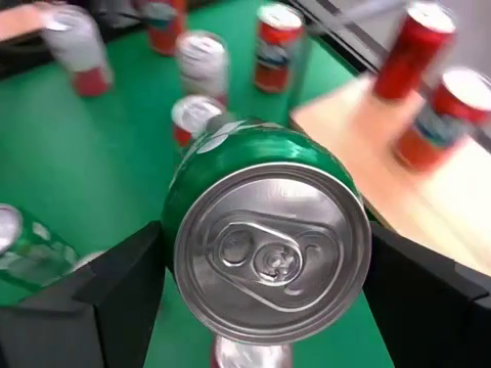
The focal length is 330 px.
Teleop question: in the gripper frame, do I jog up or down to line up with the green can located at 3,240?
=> down
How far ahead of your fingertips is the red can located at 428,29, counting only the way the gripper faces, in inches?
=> roughly 13.1 in
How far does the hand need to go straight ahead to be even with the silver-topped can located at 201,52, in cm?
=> roughly 35.4 cm
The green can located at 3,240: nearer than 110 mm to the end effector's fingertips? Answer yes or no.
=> no
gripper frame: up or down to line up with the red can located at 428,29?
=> up
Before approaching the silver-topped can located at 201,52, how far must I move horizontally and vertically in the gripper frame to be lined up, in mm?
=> left 56 mm and up 61 mm
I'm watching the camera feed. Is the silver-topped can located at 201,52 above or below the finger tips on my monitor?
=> above
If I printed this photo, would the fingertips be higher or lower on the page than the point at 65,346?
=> higher
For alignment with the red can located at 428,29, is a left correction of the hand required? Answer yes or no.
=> no
